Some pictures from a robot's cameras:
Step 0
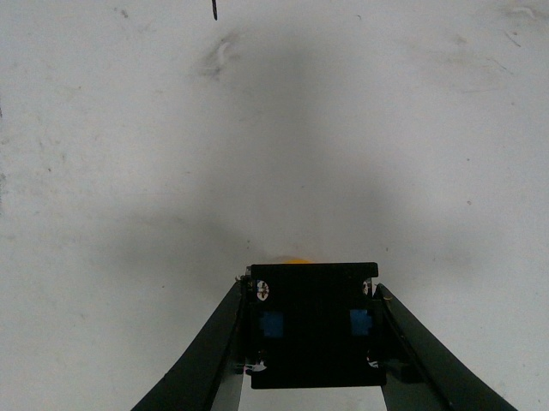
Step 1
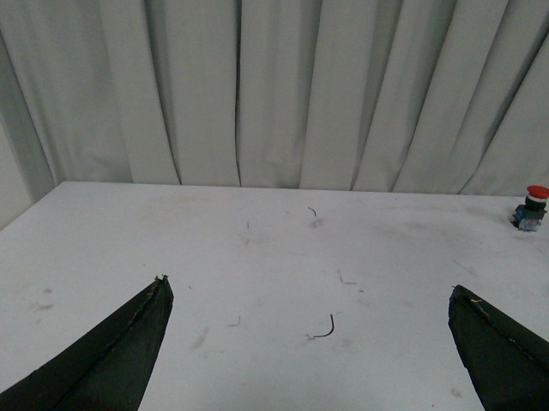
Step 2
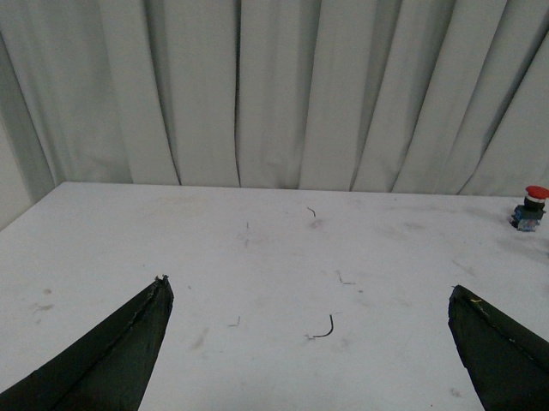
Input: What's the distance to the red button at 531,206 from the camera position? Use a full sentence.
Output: Relative to the camera, the red button at 531,206 sits at a depth of 23.1in.
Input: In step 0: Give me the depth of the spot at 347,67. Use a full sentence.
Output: The depth of the spot at 347,67 is 7.3in.
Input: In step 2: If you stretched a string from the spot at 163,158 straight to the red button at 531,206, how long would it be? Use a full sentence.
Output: The spot at 163,158 and the red button at 531,206 sit about 26.2in from each other.
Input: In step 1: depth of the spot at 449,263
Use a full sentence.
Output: Looking through the camera, the spot at 449,263 is about 20.6in away.
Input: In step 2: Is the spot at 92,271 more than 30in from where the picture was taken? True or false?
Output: false
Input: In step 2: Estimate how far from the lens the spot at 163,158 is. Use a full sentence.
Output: The range from the camera to the spot at 163,158 is 25.8in.
